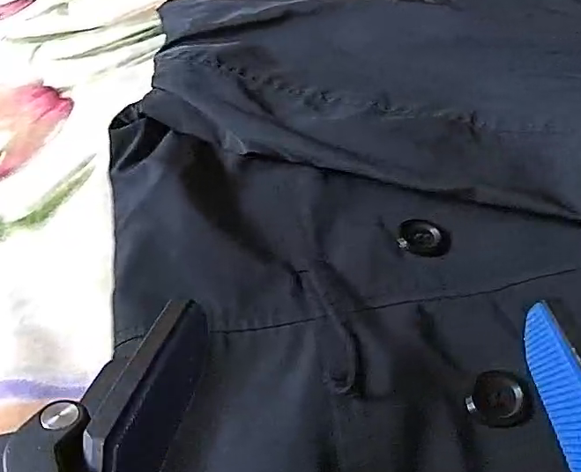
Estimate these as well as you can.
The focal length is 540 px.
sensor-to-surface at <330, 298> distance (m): 0.23
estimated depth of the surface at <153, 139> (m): 0.32
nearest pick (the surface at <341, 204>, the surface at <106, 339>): surface at <106, 339>
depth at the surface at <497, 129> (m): 0.28
